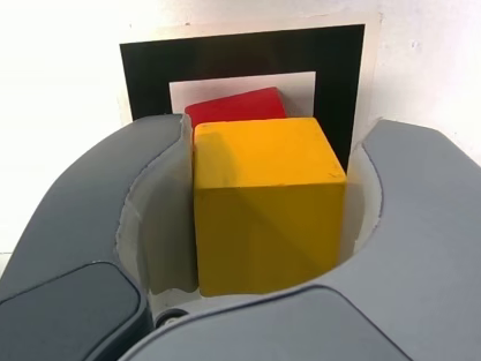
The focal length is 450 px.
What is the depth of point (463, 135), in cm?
20.0
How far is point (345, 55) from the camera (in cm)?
18.2
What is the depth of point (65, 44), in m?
0.182
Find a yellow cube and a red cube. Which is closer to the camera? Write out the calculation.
Yellow cube: at (269, 201), depth ≈ 11.2 cm
Red cube: at (237, 105), depth ≈ 18.7 cm
Comparison: 11.2 < 18.7
Closer to the camera: yellow cube
